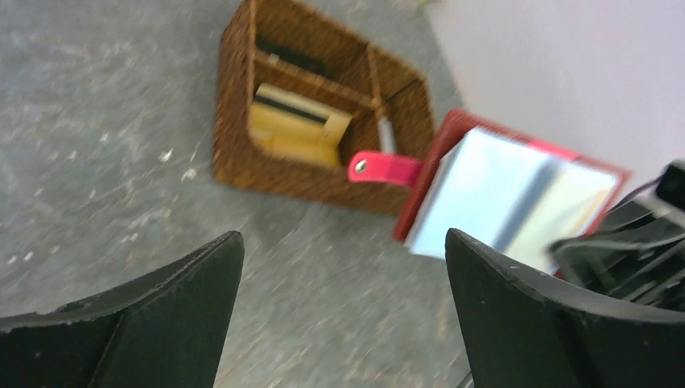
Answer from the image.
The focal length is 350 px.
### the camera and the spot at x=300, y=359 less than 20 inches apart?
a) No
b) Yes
b

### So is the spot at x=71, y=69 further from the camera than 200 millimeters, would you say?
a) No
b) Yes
b

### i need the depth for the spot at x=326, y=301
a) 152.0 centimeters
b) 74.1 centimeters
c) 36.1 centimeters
c

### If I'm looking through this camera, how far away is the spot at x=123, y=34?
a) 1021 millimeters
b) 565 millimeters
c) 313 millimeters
c

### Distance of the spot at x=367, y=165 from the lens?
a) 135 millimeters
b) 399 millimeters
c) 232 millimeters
c

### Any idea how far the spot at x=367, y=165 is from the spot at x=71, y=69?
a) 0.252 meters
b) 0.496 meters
a

